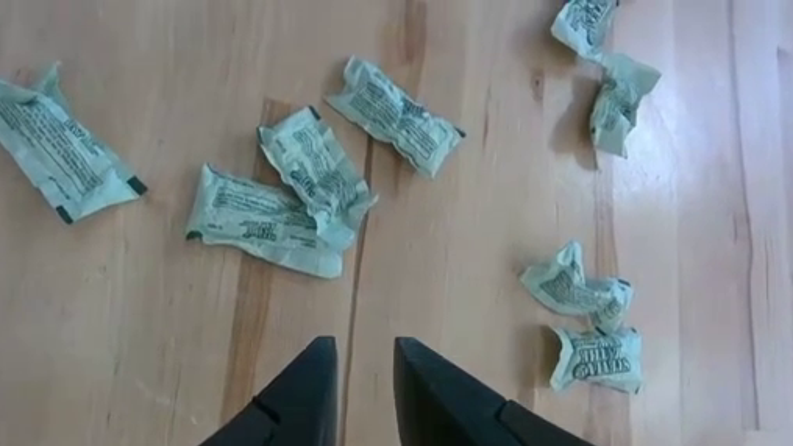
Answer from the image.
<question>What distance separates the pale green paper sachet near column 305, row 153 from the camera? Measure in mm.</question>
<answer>about 190 mm</answer>
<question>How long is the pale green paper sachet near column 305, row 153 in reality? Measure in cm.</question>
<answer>about 4.9 cm</answer>
